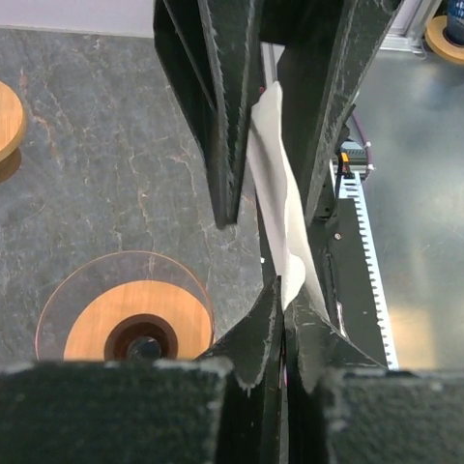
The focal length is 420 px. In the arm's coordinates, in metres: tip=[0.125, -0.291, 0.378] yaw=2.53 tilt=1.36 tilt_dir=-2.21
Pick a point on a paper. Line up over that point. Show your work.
Paper: pixel (275, 186)
Going straight down, the gripper lands at: (284, 285)
Error right in the image: about -0.007 m
Error up in the image: about 0.020 m
Image right, in the arm's axes = (cos(yaw), sin(yaw)) = (cos(2.53), sin(2.53)) = (-0.819, 0.574)
Image up, in the arm's axes = (-sin(yaw), cos(yaw)) = (-0.574, -0.819)
Move = error right * image right + error up * image up = -0.007 * (-0.819, 0.574) + 0.020 * (-0.574, -0.819) = (-0.006, -0.020) m
Target = tip + move = (0.125, -0.291) + (-0.006, -0.020) = (0.119, -0.311) m
Distance to move = sqrt((-0.006)^2 + (-0.020)^2) = 0.021 m
Already lined up (within 0.02 m)? 0.021 >= 0.02, so no
